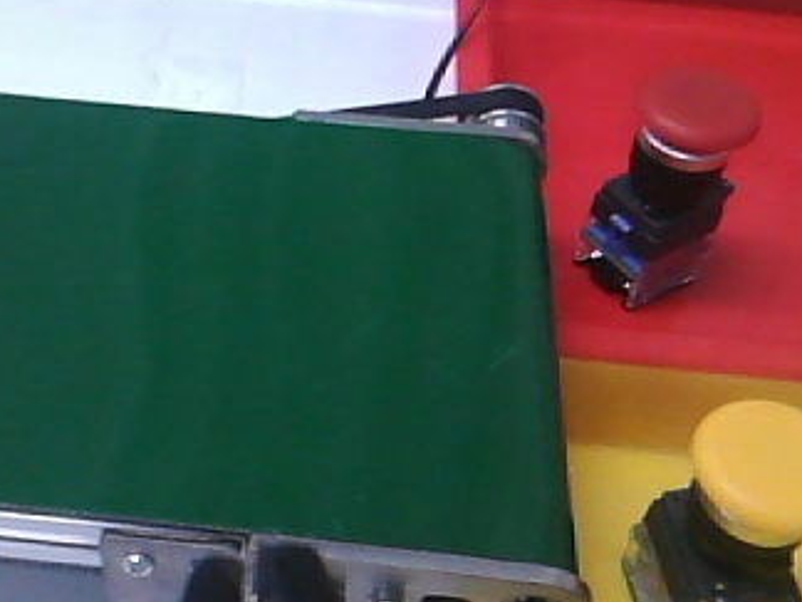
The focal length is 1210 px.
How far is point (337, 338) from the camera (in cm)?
31.9
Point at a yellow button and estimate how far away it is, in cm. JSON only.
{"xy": [773, 469], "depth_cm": 28.7}
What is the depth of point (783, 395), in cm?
36.5
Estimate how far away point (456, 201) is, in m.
0.352
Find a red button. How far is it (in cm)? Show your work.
Position in the image: (701, 110)
Edge pixels: (639, 110), (758, 110)
Size in the image = 758 - 639 = 119 px
True size ≈ 3.5 cm
Distance from the camera = focal length × true size / size in the image = 1210 × 3.5 / 119 = 35.6 cm
